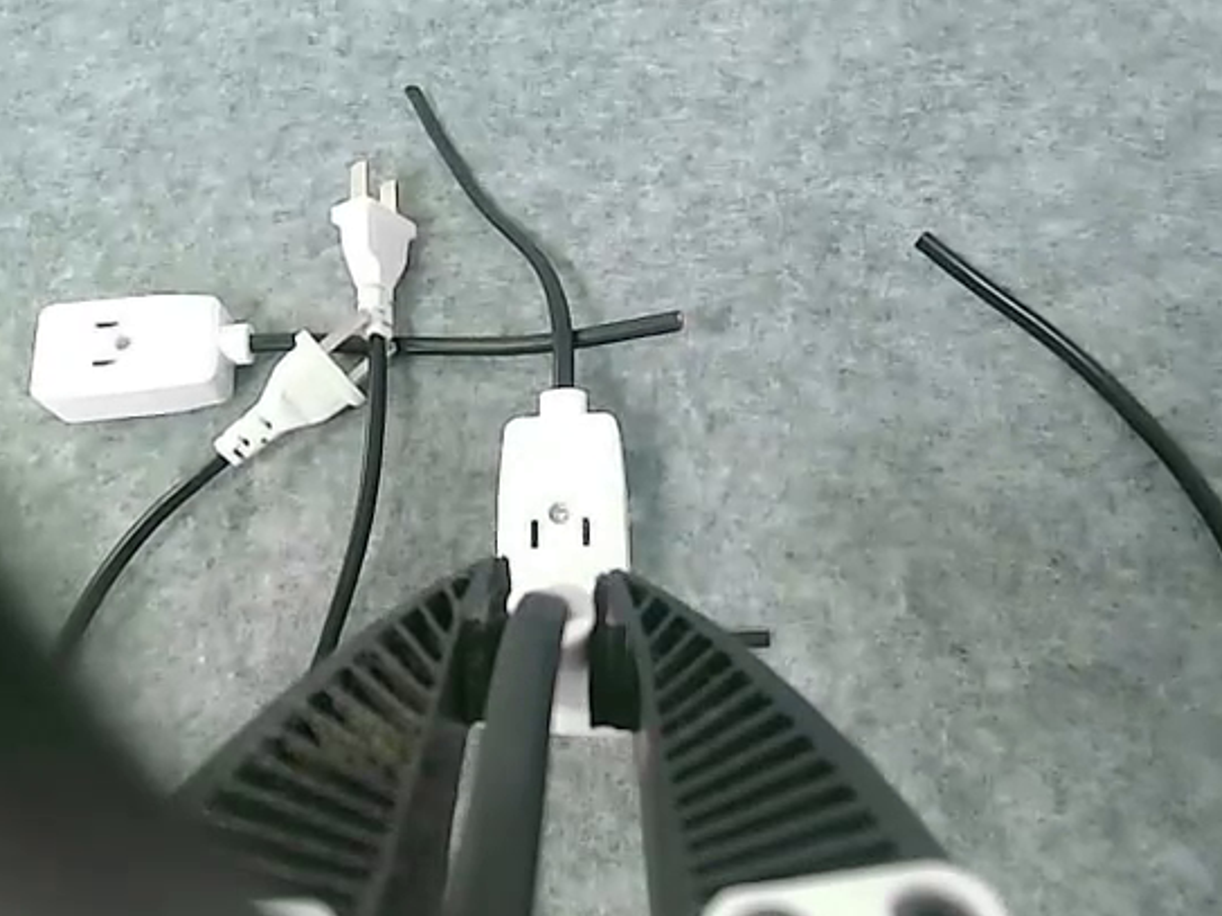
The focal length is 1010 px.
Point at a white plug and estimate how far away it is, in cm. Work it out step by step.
Pixel: (129, 354)
Edges: (32, 366), (247, 347)
Apparent size = √((247 − 32)² + (366 − 347)²) = 216 px
Actual size ≈ 5.7 cm
Depth = focal length × actual size ÷ apparent size = 1010 × 5.7 ÷ 216 = 26.7 cm
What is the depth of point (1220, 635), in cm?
22.0
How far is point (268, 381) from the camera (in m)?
0.27
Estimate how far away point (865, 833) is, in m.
0.08
